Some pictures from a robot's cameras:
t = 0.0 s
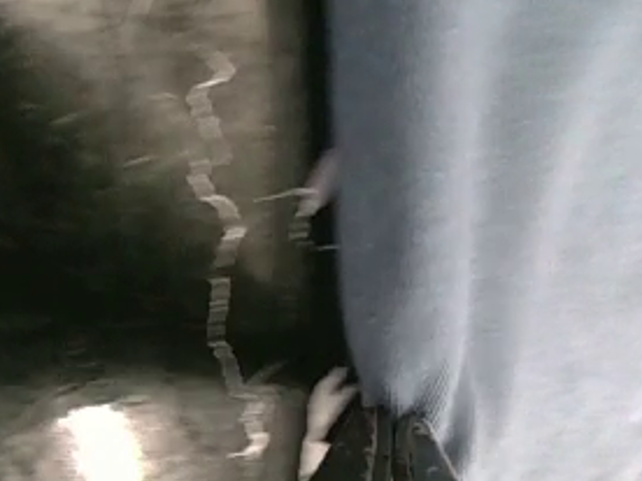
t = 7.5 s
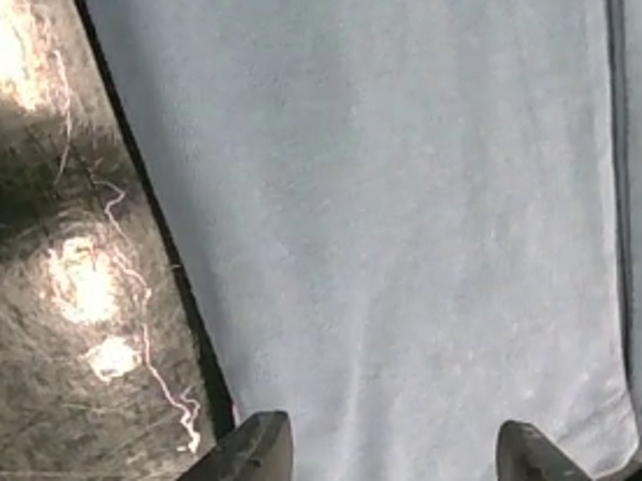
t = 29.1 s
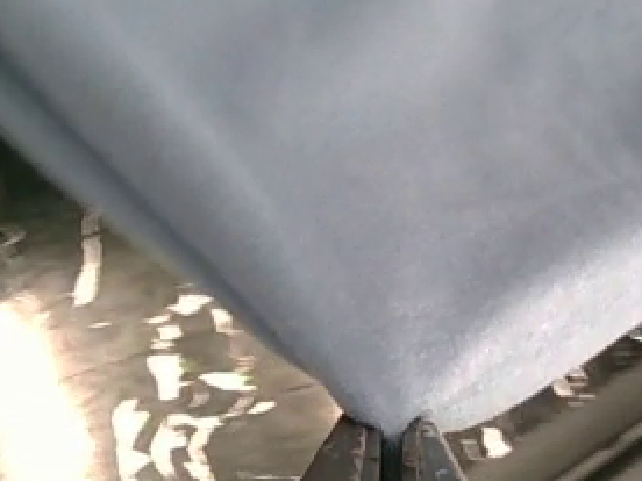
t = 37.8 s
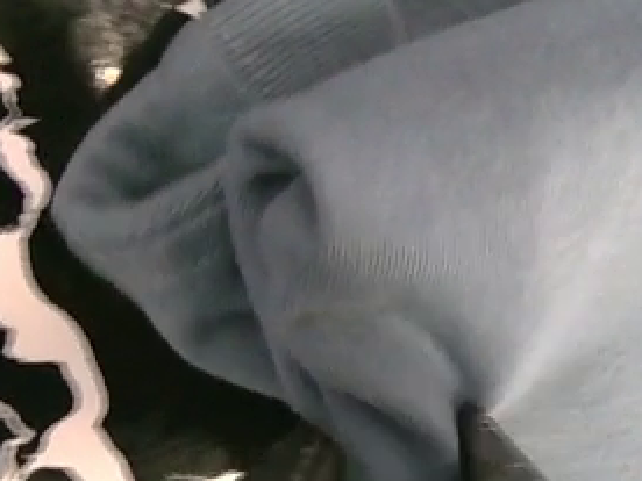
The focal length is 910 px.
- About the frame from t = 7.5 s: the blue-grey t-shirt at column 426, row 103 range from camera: 22.3 cm
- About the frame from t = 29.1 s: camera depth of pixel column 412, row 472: 11.2 cm
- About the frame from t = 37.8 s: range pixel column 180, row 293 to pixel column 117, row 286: 0.8 cm
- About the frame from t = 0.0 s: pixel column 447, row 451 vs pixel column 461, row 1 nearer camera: Pixel column 461, row 1
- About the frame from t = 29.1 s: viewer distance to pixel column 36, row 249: 25.9 cm
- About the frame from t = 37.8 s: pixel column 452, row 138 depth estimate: 12.0 cm
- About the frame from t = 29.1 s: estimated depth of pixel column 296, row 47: 24.5 cm
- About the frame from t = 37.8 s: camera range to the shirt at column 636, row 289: 14.1 cm
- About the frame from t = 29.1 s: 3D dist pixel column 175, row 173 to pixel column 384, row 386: 7.2 cm
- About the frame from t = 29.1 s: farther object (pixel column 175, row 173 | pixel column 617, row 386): Pixel column 617, row 386
